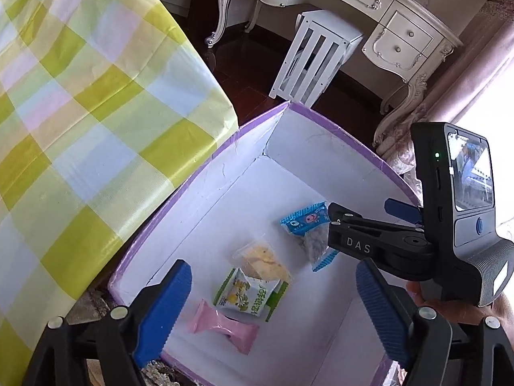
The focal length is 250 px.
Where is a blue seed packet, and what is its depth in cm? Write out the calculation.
Position in the image: (308, 223)
Opposite edges: (300, 209), (332, 260)
Size in the image = √((332 - 300)² + (260 - 209)²) = 60 px
True size ≈ 8.5 cm
Distance from the camera = focal length · true size / size in the image = 250 · 8.5 / 60 = 35.4 cm
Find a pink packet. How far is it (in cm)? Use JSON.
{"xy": [240, 334], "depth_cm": 23.8}
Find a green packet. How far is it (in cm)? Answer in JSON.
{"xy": [240, 292], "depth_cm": 26.0}
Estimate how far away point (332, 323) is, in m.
0.299
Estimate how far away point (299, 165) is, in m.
0.383
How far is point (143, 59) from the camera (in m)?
0.195
